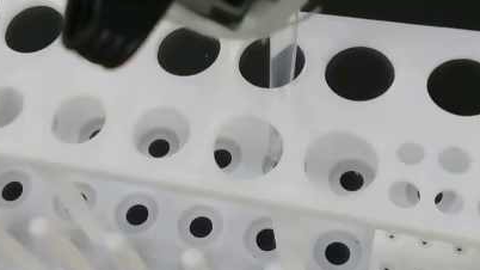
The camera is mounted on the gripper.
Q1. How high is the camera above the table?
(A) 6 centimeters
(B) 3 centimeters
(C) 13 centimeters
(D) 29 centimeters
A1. D

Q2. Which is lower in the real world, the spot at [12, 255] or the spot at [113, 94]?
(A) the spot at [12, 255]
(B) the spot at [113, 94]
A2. A

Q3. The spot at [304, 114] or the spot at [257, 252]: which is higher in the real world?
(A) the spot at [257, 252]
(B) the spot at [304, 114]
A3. B

